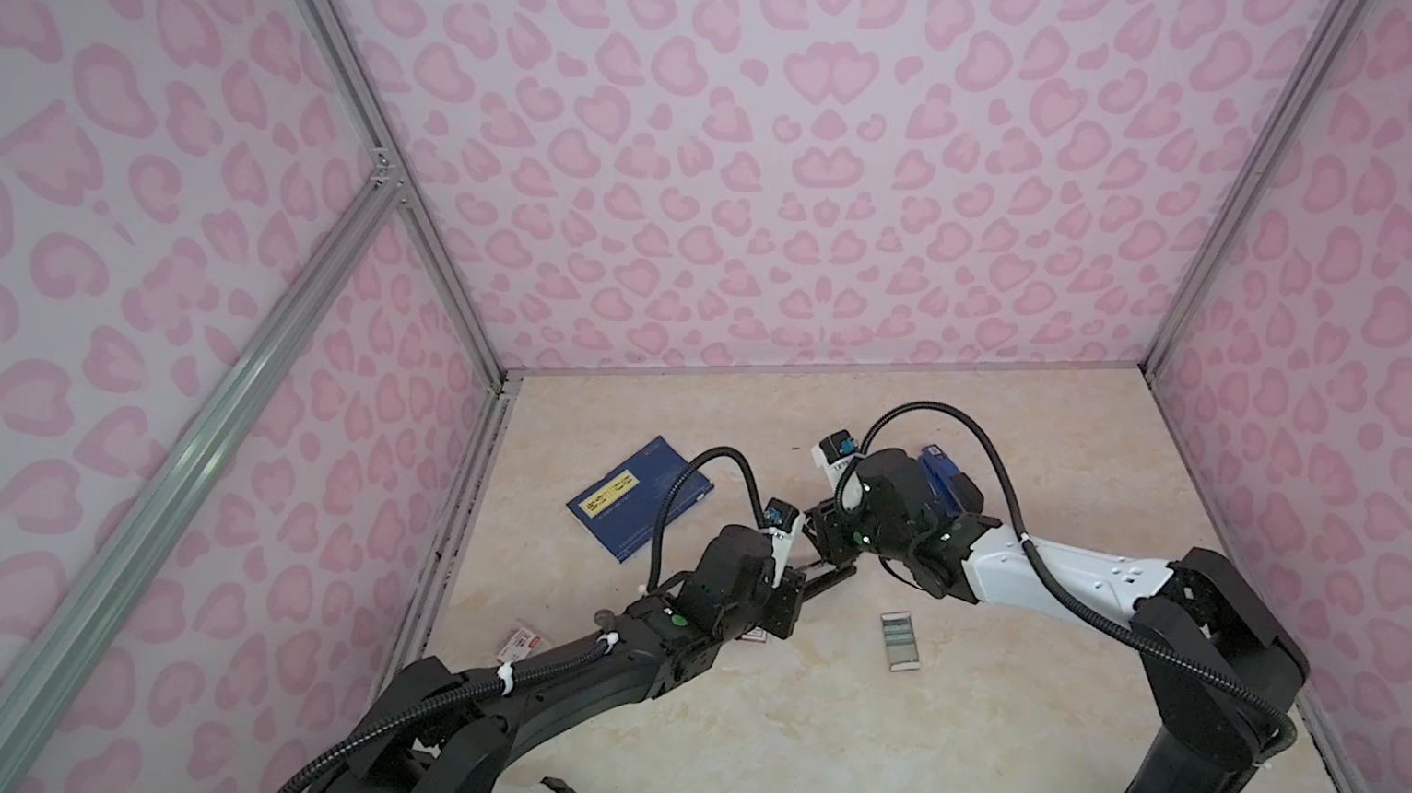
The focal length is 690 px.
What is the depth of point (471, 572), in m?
0.986
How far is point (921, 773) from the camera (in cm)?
81.2
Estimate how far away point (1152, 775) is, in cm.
59.5
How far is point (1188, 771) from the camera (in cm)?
55.4
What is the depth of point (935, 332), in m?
1.201
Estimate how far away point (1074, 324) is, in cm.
120.5
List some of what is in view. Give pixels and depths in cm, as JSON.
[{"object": "silver staple tray", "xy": [899, 635], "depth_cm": 91.5}]
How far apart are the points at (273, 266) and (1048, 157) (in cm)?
97.8
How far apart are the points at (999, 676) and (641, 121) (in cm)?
87.1
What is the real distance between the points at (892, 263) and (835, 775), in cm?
74.0
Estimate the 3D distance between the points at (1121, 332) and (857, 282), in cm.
48.8
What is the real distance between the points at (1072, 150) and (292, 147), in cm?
97.9
